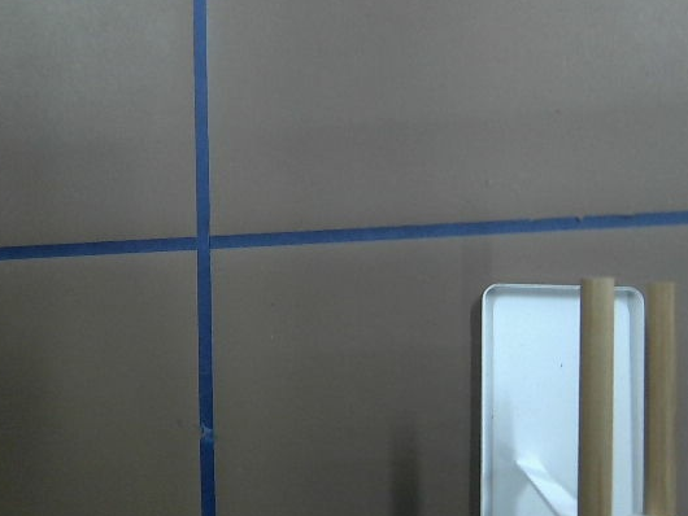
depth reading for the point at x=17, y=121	46 cm
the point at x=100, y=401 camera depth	43 cm
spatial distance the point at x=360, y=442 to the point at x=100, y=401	19 cm
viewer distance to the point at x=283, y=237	43 cm
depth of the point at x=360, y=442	41 cm
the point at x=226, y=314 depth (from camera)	43 cm
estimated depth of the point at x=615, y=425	40 cm
